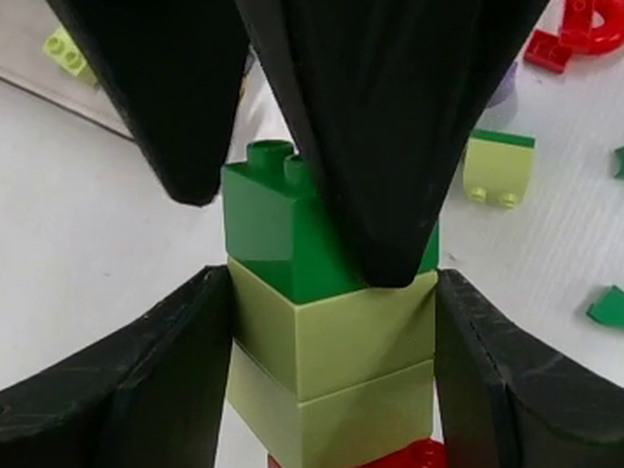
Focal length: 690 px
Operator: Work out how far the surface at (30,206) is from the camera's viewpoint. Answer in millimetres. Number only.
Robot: 429
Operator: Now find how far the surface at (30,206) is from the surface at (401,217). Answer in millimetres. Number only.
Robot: 367
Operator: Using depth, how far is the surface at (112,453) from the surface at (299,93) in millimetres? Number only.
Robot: 52
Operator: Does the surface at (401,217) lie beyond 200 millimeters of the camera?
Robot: No.
